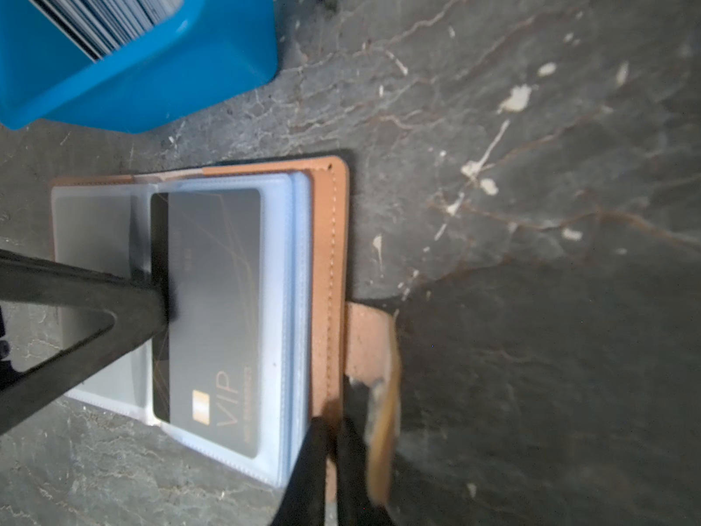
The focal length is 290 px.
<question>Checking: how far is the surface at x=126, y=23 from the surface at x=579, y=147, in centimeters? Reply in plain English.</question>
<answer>A straight line from the surface at x=126, y=23 to the surface at x=579, y=147 would be 13.3cm long.</answer>
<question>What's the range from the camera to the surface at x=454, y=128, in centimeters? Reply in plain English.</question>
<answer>The surface at x=454, y=128 has a depth from the camera of 8.1cm.</answer>
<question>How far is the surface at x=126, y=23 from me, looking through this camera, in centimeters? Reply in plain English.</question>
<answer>From the viewpoint of this photo, the surface at x=126, y=23 is 8.8cm away.</answer>
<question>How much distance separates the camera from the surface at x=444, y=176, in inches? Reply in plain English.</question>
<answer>From the viewpoint of this photo, the surface at x=444, y=176 is 3.2in away.</answer>
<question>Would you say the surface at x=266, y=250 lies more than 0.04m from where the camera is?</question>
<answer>yes</answer>
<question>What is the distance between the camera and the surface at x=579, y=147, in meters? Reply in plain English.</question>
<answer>Seen from the camera, the surface at x=579, y=147 lies at a depth of 0.072m.</answer>
